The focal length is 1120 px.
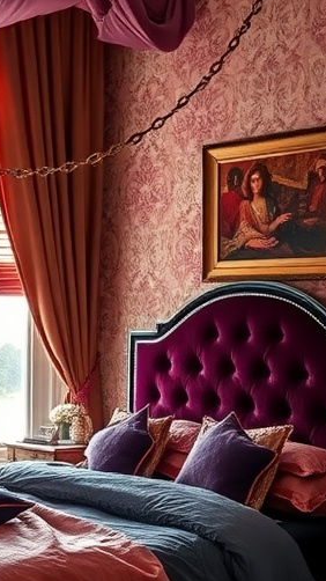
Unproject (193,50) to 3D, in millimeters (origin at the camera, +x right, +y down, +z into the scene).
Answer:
(149, -1185, 5670)

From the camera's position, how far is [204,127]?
5.60 meters

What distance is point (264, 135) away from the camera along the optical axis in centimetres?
518

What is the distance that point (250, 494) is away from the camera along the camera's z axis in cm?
427

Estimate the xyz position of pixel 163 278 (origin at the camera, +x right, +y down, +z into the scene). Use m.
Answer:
(0.00, -0.06, 5.83)

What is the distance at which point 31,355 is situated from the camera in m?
6.22

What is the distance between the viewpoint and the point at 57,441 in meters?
5.74

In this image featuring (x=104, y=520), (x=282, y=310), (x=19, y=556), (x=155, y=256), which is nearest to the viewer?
(x=19, y=556)

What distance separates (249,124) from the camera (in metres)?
5.33

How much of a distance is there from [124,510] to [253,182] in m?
1.81

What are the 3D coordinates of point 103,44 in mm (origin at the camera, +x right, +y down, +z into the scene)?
(-332, -1355, 6307)

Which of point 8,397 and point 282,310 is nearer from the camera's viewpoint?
point 282,310

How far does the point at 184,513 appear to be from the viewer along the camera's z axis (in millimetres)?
3874

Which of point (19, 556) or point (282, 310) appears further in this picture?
point (282, 310)

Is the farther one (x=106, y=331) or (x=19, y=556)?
(x=106, y=331)

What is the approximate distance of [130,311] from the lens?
19.8ft

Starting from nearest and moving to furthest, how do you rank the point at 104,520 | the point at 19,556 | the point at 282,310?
1. the point at 19,556
2. the point at 104,520
3. the point at 282,310

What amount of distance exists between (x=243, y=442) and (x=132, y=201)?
2.06 meters

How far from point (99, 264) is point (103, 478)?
6.80ft

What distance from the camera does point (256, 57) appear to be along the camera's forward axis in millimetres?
5302

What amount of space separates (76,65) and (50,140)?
459 mm

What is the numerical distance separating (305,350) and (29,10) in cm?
178

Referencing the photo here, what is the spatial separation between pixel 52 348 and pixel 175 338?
90 centimetres
